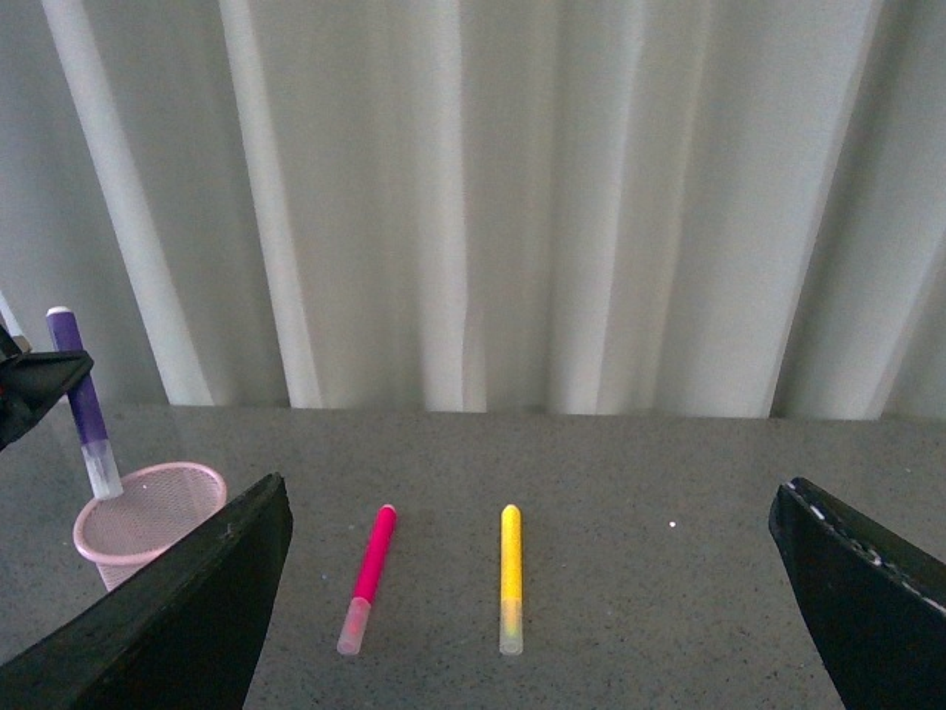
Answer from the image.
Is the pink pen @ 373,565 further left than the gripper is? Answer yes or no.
yes
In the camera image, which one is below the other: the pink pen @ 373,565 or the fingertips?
the pink pen @ 373,565
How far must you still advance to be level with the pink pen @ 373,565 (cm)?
24 centimeters
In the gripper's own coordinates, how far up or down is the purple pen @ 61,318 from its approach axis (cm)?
down 8 centimeters
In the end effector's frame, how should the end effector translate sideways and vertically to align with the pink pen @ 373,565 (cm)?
left 9 centimeters, down 29 centimeters
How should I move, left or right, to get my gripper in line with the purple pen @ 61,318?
left
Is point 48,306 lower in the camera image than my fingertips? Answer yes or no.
no
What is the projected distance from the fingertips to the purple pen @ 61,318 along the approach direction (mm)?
236 millimeters
